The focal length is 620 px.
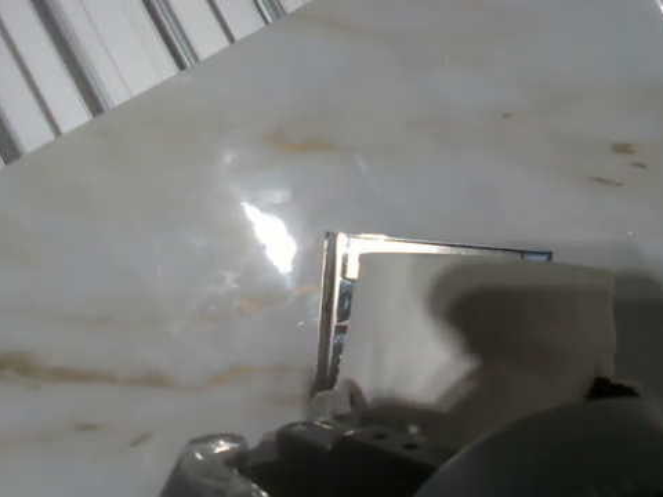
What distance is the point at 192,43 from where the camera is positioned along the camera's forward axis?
0.291m

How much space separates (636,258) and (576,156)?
0.054m

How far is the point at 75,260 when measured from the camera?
28.9cm

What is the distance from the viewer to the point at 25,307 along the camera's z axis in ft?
0.949

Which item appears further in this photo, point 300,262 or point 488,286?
point 300,262

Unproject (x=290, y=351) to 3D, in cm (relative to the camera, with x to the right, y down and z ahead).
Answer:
(-1.8, 4.7, 28.5)

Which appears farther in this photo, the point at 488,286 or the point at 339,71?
the point at 339,71

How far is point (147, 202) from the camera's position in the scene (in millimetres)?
289

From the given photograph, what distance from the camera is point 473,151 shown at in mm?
285

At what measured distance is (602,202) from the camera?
282 millimetres

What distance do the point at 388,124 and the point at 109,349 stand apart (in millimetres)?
163

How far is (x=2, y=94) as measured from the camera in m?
0.293

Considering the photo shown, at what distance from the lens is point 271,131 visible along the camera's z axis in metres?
0.288

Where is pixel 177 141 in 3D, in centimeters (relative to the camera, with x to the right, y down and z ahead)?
(-7.0, -4.9, 29.0)

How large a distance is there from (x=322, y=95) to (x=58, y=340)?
16.3 cm

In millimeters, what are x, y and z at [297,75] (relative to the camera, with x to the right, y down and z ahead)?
(-15, -80, 289)

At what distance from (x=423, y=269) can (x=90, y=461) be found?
0.615 ft

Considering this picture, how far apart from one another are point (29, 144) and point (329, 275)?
0.487 feet

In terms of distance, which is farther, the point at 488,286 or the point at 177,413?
the point at 177,413

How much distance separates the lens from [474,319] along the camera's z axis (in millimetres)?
185

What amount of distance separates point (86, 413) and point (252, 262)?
0.328 ft
